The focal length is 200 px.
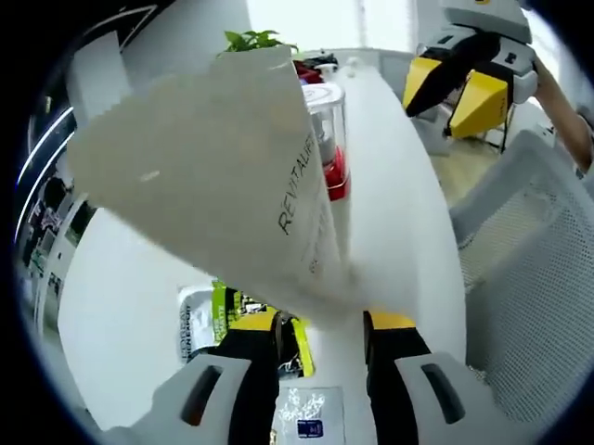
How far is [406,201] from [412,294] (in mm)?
127

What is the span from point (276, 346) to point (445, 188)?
1422mm

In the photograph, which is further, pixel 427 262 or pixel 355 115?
pixel 355 115

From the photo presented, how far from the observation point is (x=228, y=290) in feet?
0.635

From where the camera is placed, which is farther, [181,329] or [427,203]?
[427,203]

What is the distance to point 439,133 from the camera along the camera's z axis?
103.9cm

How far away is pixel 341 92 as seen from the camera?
0.218 feet

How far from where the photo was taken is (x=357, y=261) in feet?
0.663

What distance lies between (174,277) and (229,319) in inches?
4.46

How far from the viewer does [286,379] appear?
137 millimetres

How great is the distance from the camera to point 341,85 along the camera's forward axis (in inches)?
26.24

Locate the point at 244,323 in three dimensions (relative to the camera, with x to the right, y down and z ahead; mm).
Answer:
(-37, 48, 88)

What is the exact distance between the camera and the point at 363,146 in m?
0.335

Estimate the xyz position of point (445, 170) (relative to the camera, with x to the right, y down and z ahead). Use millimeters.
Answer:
(987, -450, 1230)

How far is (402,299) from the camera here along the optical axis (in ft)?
0.561

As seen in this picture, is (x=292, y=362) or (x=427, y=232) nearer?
(x=292, y=362)

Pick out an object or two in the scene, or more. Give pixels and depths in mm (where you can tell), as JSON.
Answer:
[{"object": "red-based jar", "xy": [327, 139], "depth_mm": 78}, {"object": "white tube", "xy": [223, 176]}, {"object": "white table", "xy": [399, 204], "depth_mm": 242}]

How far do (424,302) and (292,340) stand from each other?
0.133m
